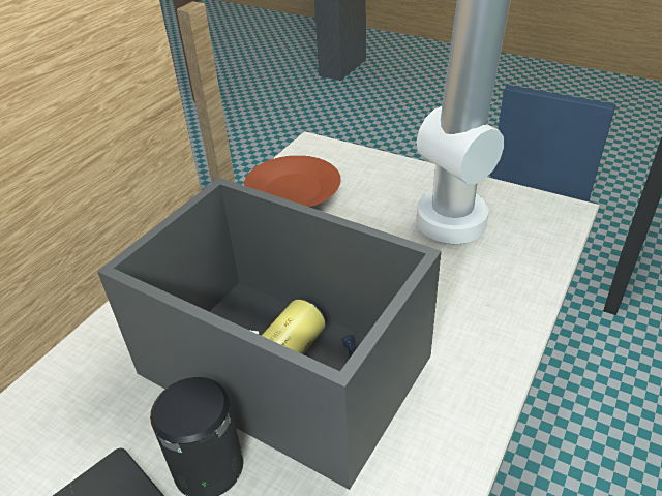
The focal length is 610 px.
Estimate how far from the lens the can at (198, 436) is. I need it in cm.
The picture puts the can at (198, 436) at a depth of 54.7 centimeters.
Is point (228, 414) less than 90 centimeters out from the lens?
yes
I need to know which of point (540, 455) and the plate at (296, 179) is farther from the camera.
Ranking point (540, 455) and the plate at (296, 179) by depth, the farther comes out as point (540, 455).
Give an estimate of the distance between the plate at (296, 179) and point (121, 419). I need it in cm.
From the plate at (296, 179) to point (121, 419) it is 50.9 centimeters.
How much distance separates the camera from point (134, 393), in cm?
Point (134, 393) lies at roughly 72.0 centimeters from the camera.
For this photo, is point (226, 160) or point (121, 419) closer to the camera?
Of the two, point (226, 160) and point (121, 419), the one nearest the camera is point (121, 419).
How far back from the lens is point (600, 296), in cm?
The distance between the camera and point (600, 296) comes out to 209.4 centimeters.
What depth would a depth sensor at the camera report for point (583, 213), in cm?
Seen from the camera, point (583, 213) lies at a depth of 94.9 centimeters.
